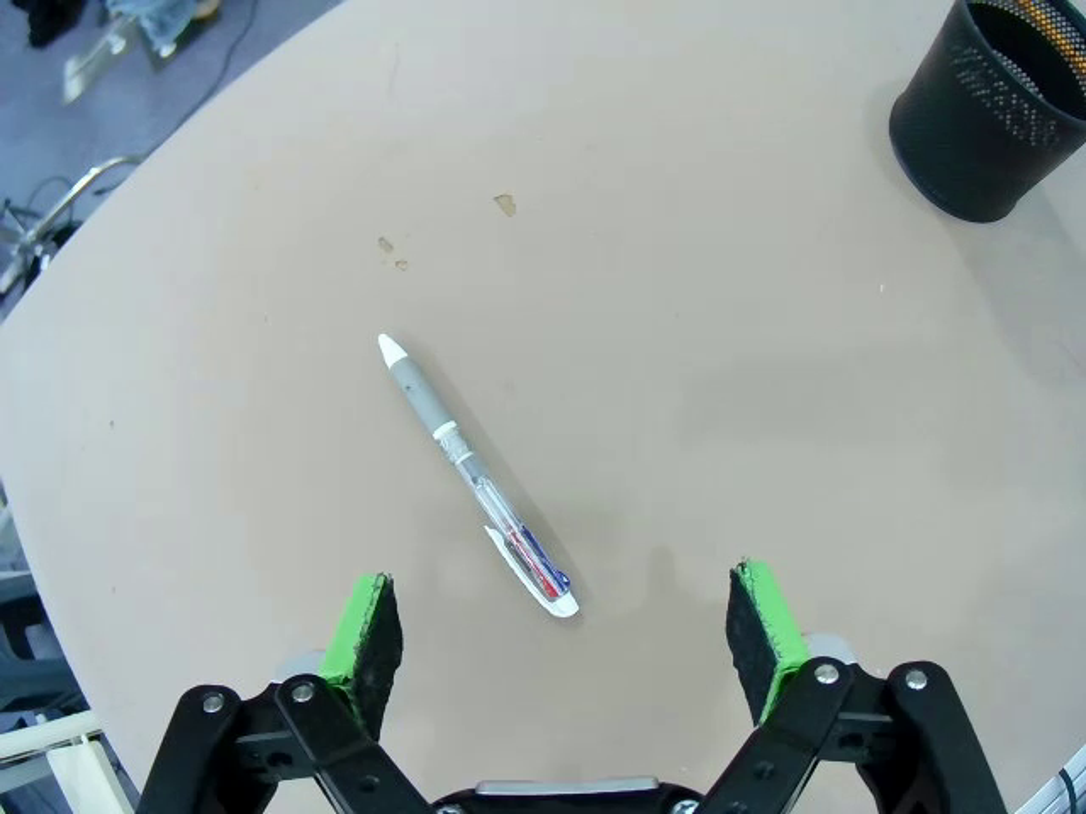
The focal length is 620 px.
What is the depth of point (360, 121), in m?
0.279
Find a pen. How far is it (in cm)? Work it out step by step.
Pixel: (511, 535)
Edge pixels: (380, 347), (569, 615)
Size in pixels = sqrt((569 - 380)^2 + (615 - 347)^2) = 328 px
Actual size: about 13.5 cm
Depth = focal length * actual size / size in pixels = 620 * 13.5 / 328 = 25.5 cm
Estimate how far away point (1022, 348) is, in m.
0.222
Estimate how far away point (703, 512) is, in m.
0.237
